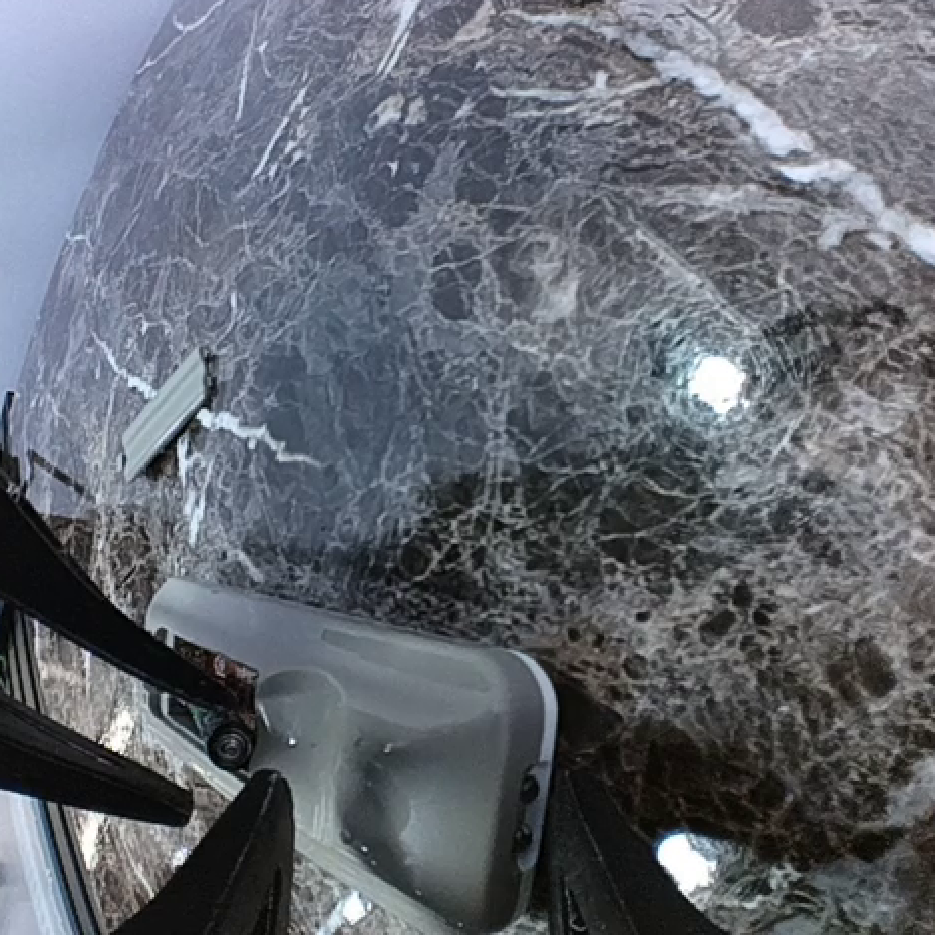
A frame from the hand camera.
Query: how much left or right till im lined up with the remote at pixel (398,725)
In m, please. Positive means left.
Result: 0.004
Query: How far must I push the gripper forward so the fingertips line up with the remote at pixel (398,725) in m?
Result: 0.011
